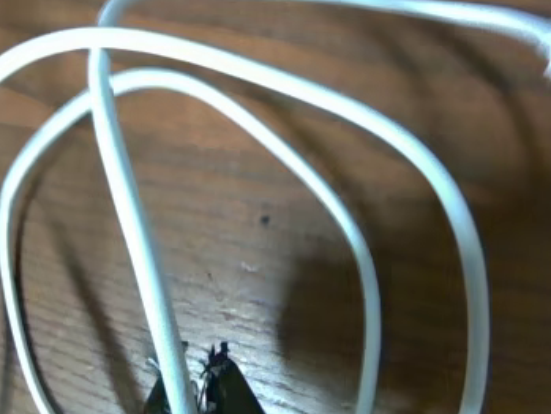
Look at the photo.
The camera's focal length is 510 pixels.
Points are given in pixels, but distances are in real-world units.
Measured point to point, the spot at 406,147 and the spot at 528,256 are 0.03 metres apart.
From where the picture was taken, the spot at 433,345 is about 0.11 metres away.
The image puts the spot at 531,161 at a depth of 0.11 metres.
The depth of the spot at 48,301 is 0.14 metres.
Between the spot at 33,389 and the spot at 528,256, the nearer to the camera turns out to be the spot at 528,256.
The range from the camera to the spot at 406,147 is 0.11 metres.
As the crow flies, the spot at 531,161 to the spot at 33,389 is 0.13 metres.
